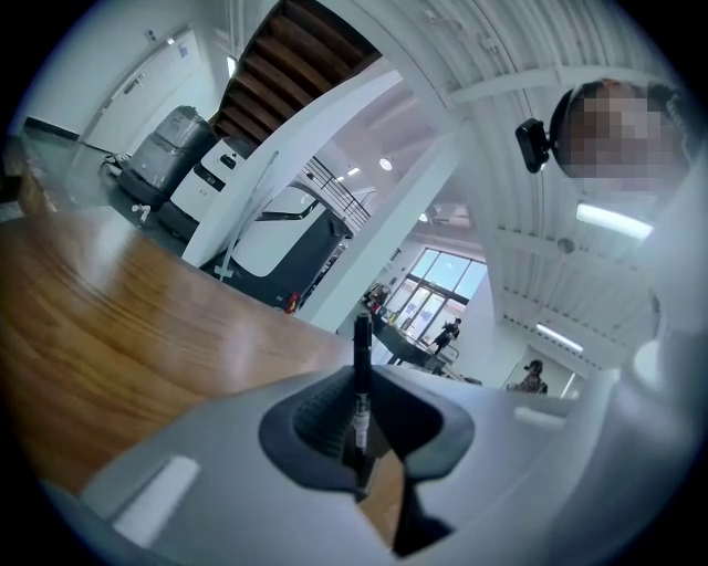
Estimate how far from the lens the surface at 428,202 is. Roughly is fine. Spell it out.
Answer:
One hundred thirteen centimetres
Which one is closer to the lens, the surface at 460,265 or the surface at 445,354, in this image?
Answer:
The surface at 445,354
Camera distance of the surface at 303,176? Roughly is fine. Spell it out.
Answer:
Five hundred thirty-four centimetres
Which is farther away in this picture, the surface at 342,177 or the surface at 295,216?
Answer:
The surface at 342,177
Find the depth of the surface at 453,355. Roughly is fine. Spell it out.
Answer:
Four hundred nineteen centimetres
